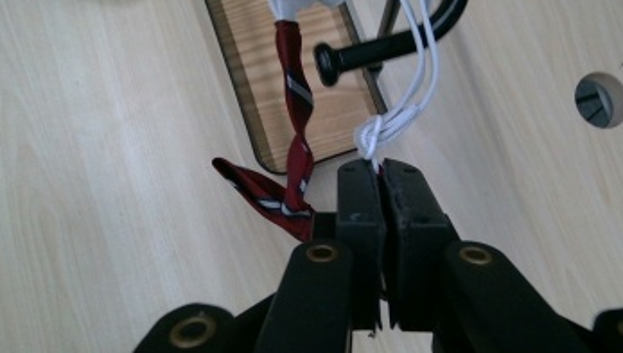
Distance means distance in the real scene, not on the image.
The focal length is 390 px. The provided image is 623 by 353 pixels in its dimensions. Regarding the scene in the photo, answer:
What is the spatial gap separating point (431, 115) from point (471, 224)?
0.09 m

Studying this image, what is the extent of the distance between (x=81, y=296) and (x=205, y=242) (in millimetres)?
92

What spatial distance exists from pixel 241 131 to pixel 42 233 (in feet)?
0.52

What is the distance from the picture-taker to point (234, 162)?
29.6 centimetres

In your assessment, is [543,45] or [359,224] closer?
[359,224]

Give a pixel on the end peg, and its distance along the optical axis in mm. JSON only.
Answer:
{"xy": [379, 54], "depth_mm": 110}

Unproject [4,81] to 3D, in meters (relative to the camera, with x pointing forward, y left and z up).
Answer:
(0.298, 0.226, 0.071)

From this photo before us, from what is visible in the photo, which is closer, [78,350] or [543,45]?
[78,350]

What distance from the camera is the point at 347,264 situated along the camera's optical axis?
2.69 inches

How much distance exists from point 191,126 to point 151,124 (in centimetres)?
2.9

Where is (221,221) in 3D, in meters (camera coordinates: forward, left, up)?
(0.292, 0.065, -0.033)

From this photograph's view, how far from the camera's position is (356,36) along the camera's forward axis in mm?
298

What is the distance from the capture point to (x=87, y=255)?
0.29 metres

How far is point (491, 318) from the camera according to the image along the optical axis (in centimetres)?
5.5

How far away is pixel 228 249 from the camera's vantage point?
29.1 centimetres

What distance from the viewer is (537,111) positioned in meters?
0.30

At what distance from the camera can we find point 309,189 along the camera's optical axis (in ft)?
0.96

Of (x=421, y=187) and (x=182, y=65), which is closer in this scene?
(x=421, y=187)

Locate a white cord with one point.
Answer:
[390, 126]
